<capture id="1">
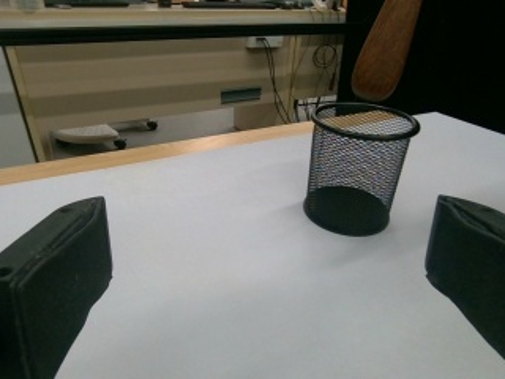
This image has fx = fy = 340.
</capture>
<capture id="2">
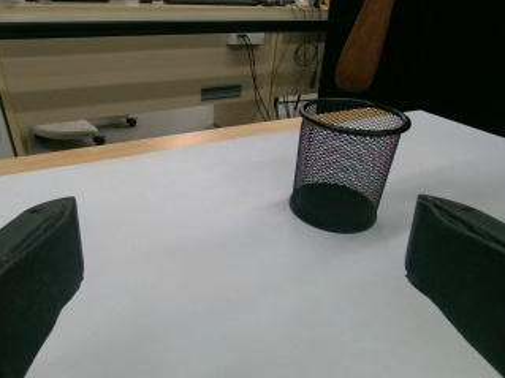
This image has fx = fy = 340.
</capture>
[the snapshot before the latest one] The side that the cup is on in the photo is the right.
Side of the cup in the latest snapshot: right.
